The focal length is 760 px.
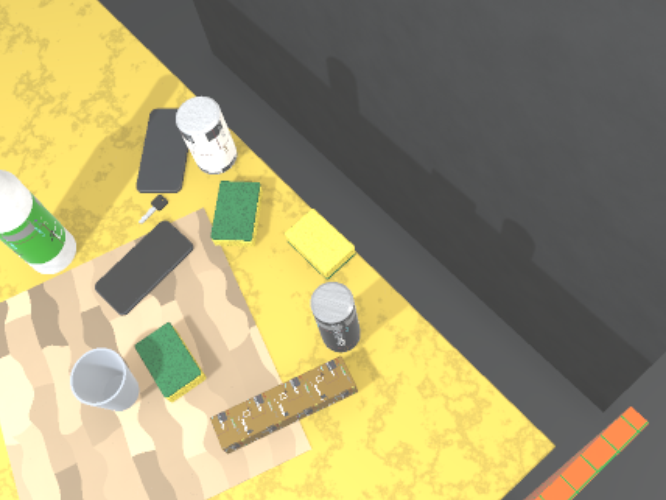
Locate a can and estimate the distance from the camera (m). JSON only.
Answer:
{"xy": [336, 316], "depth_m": 0.918}

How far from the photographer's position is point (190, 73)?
201.4cm

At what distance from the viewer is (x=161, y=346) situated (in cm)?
103.0

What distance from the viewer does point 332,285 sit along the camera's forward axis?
0.935 meters

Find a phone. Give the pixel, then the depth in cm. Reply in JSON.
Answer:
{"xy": [143, 267], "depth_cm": 110.8}

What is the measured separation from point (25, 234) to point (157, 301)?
0.679ft

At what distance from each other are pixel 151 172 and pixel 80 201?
0.124 m

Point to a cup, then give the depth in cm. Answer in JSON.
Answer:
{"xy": [103, 380], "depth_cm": 103.6}

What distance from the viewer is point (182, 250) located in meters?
1.114

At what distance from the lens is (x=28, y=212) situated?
0.999 m

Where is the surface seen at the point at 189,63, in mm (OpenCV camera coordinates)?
(-388, -504, 2029)

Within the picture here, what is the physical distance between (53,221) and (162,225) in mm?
158

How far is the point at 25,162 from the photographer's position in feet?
3.994

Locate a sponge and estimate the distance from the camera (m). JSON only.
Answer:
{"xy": [319, 243], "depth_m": 1.076}

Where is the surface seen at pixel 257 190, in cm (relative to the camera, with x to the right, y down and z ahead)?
(-11.1, -8.7, 111.9)

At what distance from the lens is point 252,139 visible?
1.910 meters

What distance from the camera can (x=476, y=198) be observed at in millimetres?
1334

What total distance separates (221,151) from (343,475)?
0.488 m
